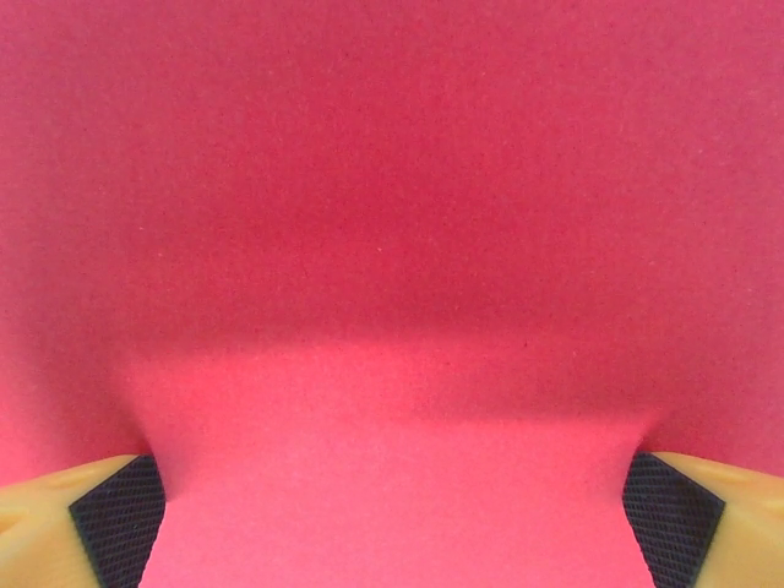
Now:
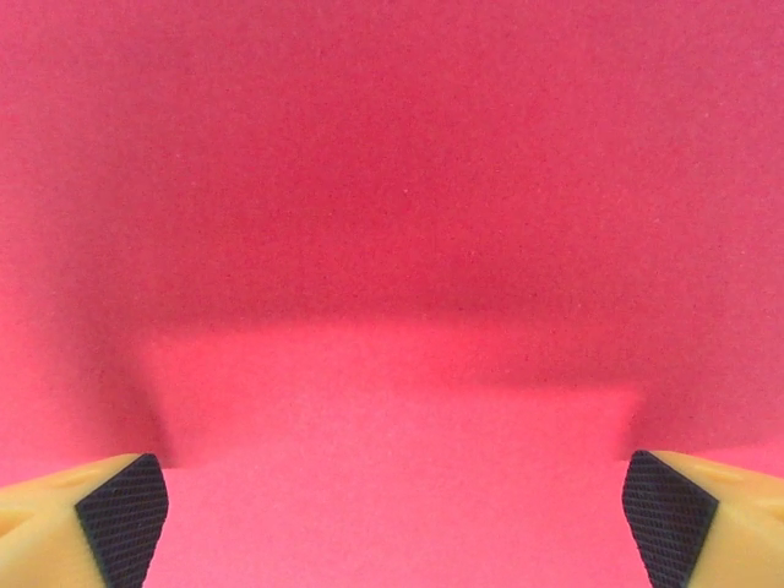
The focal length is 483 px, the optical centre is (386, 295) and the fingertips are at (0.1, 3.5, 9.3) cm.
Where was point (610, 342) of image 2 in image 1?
[621, 358]
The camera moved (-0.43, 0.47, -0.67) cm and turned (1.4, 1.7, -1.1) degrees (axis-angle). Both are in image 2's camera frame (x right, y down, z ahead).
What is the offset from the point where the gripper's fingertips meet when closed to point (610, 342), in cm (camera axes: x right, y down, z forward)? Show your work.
Same point in image 1: (621, 358)
Lens distortion: small
Corrected for the turn = (621, 358) rotated by (-1.4, -1.7, 1.1) degrees = (603, 373)
Parallax in y = 373 - 342 = 31 px
Pixels from centre = 373 - 295 = 78 px
Depth = (focal length · move down - pixels from centre · move ahead) / parallax = (483 · 0.47 - 78 · (-0.67)) / 31 = (227.01 - (-52.26)) / 31 = 279.27 / 31 = 9.0 cm
Right of the camera = (x - centre x) · depth / focal length = (610 - 386) · 9.0 / 483 = 4.2 cm
Down from the camera = (y - centre y) · depth / focal length = (342 - 295) · 9.0 / 483 = 0.9 cm
Offset = (right, down, depth) - fingertips = (4.2, 0.9, 9.0) - (0.1, 3.5, 9.3) = (4.1, -2.6, -0.3) cm
Between the fingers? no
